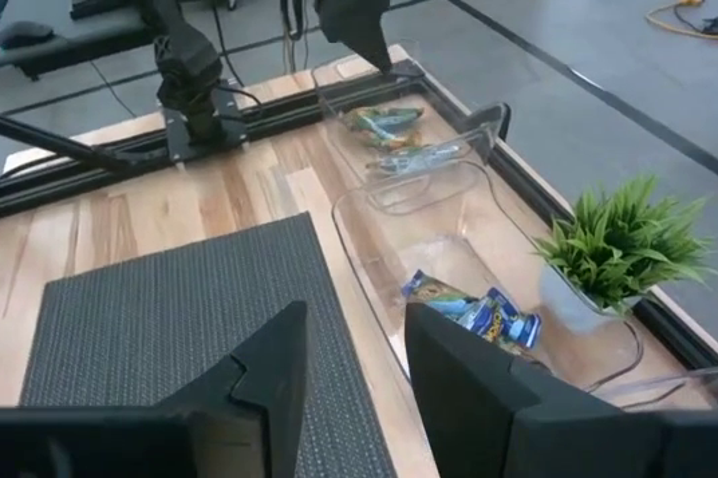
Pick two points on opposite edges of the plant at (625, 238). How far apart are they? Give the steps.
True span ≈ 8.1 cm
Endpoints: (610, 196), (645, 291)
Apparent span = √((645 − 610)² + (291 − 196)²) = 101 px
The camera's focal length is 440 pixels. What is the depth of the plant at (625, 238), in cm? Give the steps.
Depth = focal length × true span / apparent span = 440 × 8.1 / 101 = 35.3 cm
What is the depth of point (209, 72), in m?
0.623
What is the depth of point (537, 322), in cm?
42.0
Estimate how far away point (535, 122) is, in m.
2.036
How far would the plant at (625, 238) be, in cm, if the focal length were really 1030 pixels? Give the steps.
Depth = focal length × true span / apparent span = 1030 × 8.1 / 101 = 82.6 cm
